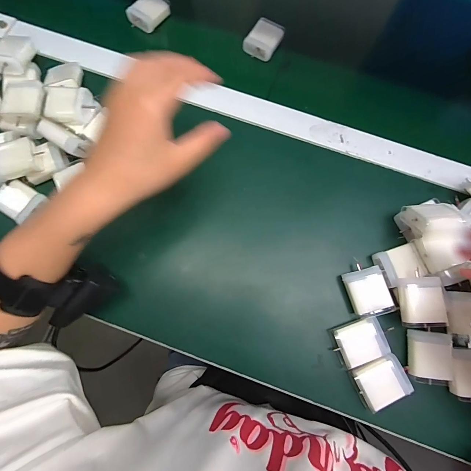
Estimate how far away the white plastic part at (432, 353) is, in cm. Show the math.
Opposite edges: (429, 331), (429, 384)
Actual size ≈ 5.6 cm
Size in the image = 384 - 331 = 53 px
Focal length ≈ 280 px
Depth = focal length × actual size / size in the image = 280 × 5.6 / 53 = 29.6 cm
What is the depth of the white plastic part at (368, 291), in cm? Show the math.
Opposite edges: (360, 270), (377, 315)
Actual size ≈ 5.5 cm
Size in the image = √((377 - 360)² + (315 - 270)²) = 48 px
Depth = focal length × actual size / size in the image = 280 × 5.5 / 48 = 32.1 cm
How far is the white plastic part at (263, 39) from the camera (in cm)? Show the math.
Opposite edges: (273, 21), (253, 57)
Actual size ≈ 5.8 cm
Size in the image = √((273 - 253)² + (57 - 21)²) = 41 px
Depth = focal length × actual size / size in the image = 280 × 5.8 / 41 = 39.6 cm
